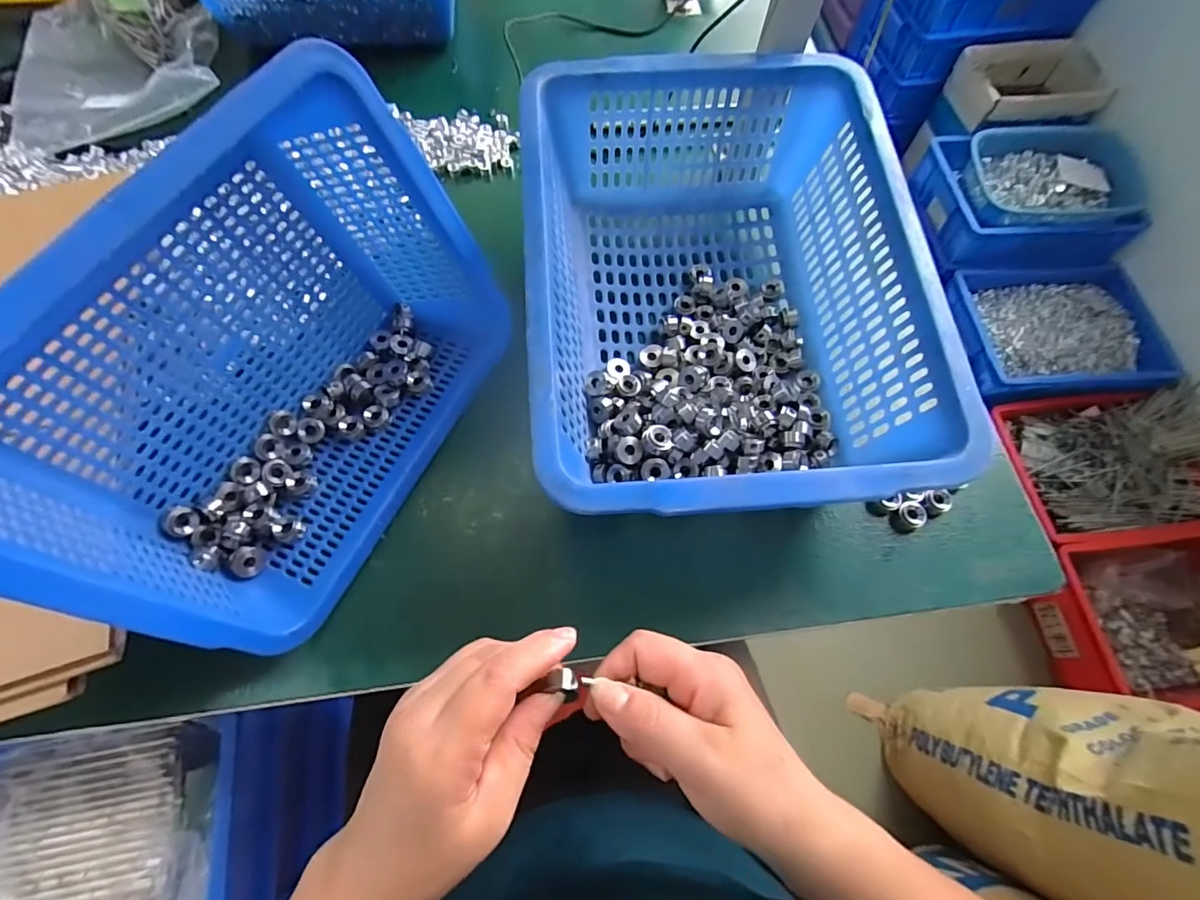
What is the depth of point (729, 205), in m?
0.35
